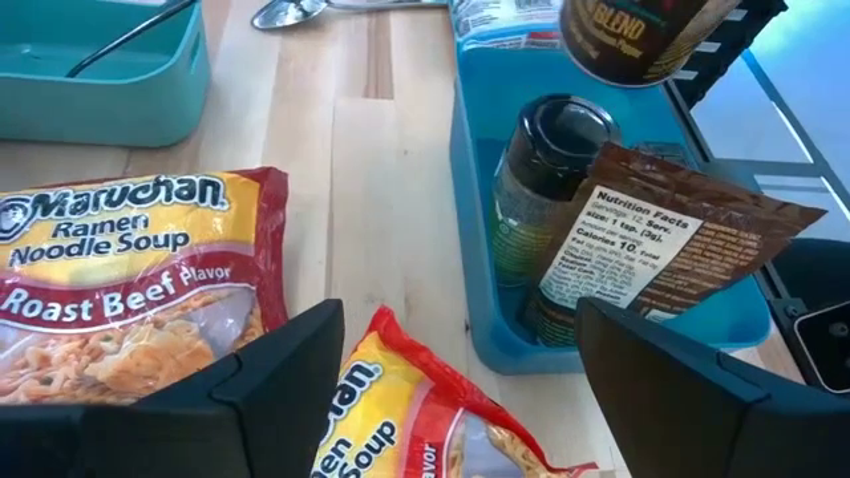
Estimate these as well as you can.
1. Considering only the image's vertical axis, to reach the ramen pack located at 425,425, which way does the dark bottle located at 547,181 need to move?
down
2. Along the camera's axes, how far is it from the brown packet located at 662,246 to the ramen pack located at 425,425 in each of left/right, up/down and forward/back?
9.3 cm left, then 7.2 cm down, then 0.6 cm forward
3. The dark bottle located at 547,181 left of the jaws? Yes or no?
no
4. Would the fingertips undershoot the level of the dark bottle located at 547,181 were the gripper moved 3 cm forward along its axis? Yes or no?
yes
